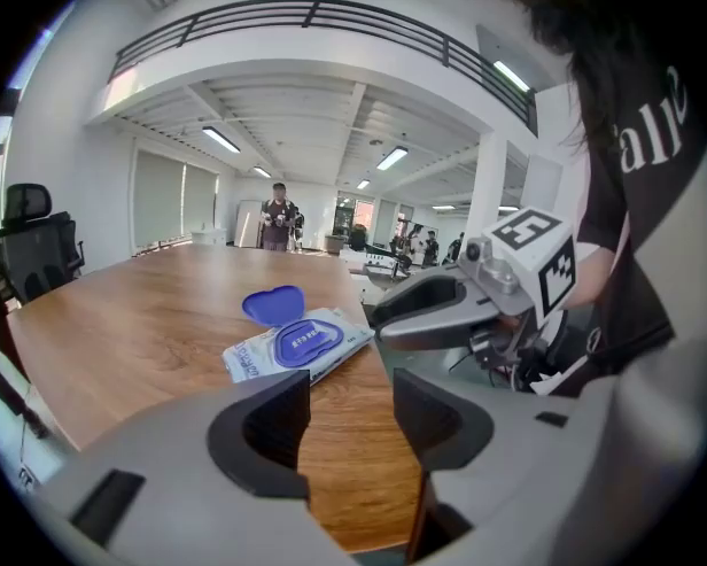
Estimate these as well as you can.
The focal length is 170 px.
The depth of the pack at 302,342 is 22.8 cm.
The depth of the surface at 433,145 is 234.3 cm.
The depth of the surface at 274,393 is 7.4 cm.
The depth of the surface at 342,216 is 446.3 cm.
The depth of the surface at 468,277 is 15.2 cm.
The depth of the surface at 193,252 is 64.9 cm.
